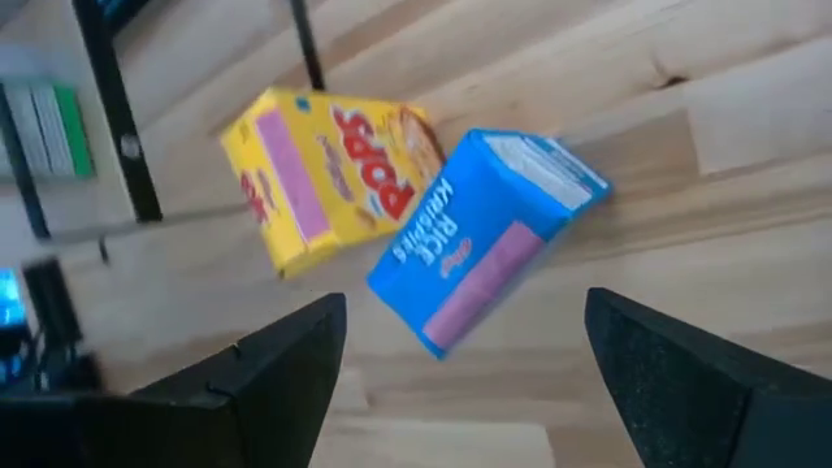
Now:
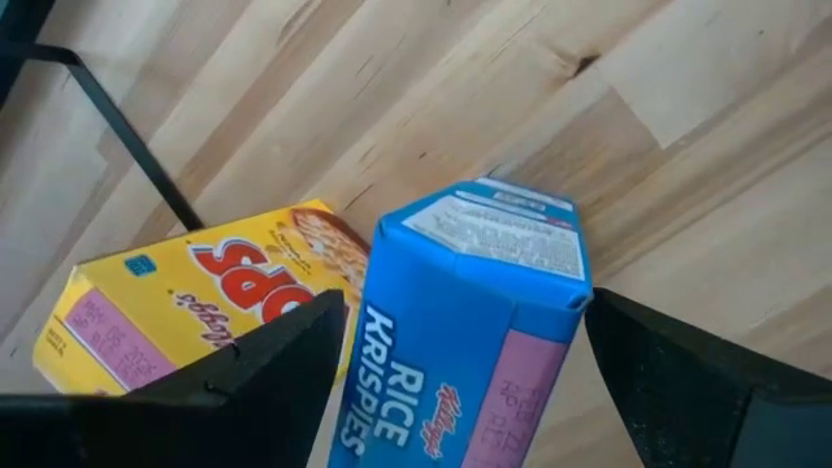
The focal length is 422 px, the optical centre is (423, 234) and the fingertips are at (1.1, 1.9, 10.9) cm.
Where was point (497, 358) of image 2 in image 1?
[502, 234]
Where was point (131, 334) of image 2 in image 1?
[289, 145]
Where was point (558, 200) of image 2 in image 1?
[598, 178]
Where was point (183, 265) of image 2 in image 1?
[325, 116]
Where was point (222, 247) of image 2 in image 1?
[350, 114]
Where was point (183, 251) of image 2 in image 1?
[327, 106]
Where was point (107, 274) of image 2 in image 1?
[284, 101]
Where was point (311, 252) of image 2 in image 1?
[404, 144]
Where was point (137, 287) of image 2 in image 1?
[297, 117]
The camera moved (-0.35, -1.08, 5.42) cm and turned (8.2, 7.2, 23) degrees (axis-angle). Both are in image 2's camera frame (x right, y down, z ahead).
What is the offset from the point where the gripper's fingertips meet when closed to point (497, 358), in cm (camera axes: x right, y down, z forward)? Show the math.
Same point in image 1: (502, 234)
Lens distortion: small
With the camera's turn undone = (502, 234) rotated by (-8.2, -7.2, -23) degrees = (455, 273)
Parallax in y = 273 - 358 = -85 px
Pixels from centre = 273 - 234 = 39 px
Depth = (focal length * move down - pixels from centre * move ahead) / parallax = (422 * (-1.08) - 39 * 5.42) / (-85) = (-455.76 - 211.38) / (-85) = -667.14 / (-85) = 7.8 cm
Right of the camera = (x - centre x) * depth / focal length = (497 - 423) * 7.8 / 422 = 1.4 cm
Down from the camera = (y - centre y) * depth / focal length = (358 - 234) * 7.8 / 422 = 2.3 cm
From the fingertips = (right, down, depth) - fingertips = (1.4, 2.3, 7.8) - (1.1, 1.9, 10.9) = (0.3, 0.4, -3.1) cm
Would closing now pinch that exact spot? maybe
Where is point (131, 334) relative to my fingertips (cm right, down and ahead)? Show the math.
Same point in image 1: (289, 145)
Lens distortion: small
With the camera's turn undone = (289, 145) rotated by (-8.2, -7.2, -23) degrees = (217, 274)
Parallax in x = 217 - 131 = 86 px
Pixels from centre = 217 - 423 = -206 px
Depth = (focal length * move right - pixels from centre * move ahead) / parallax = (422 * (-0.35) - (-206) * 5.42) / 86 = (-147.7 - (-1116.52)) / 86 = 968.82 / 86 = 11.3 cm
Right of the camera = (x - centre x) * depth / focal length = (131 - 423) * 11.3 / 422 = -7.8 cm
Down from the camera = (y - centre y) * depth / focal length = (334 - 234) * 11.3 / 422 = 2.7 cm
From the fingertips = (right, down, depth) - fingertips = (-7.8, 2.7, 11.3) - (1.1, 1.9, 10.9) = (-8.9, 0.8, 0.4) cm
Would closing now pinch that exact spot? no
